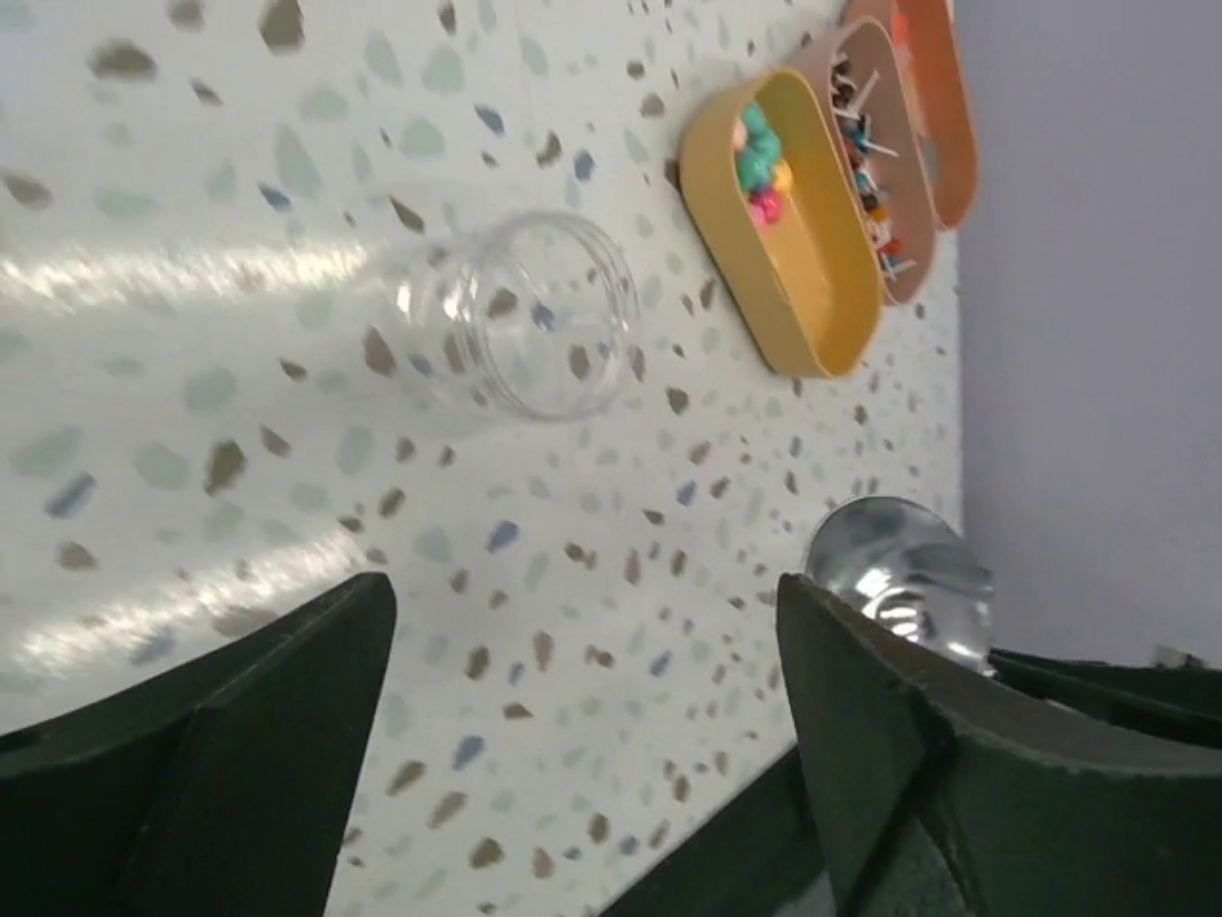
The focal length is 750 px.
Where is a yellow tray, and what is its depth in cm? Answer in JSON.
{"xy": [804, 277], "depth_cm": 51.5}
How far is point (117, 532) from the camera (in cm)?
24.4
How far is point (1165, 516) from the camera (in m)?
0.686
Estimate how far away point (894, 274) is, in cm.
57.2
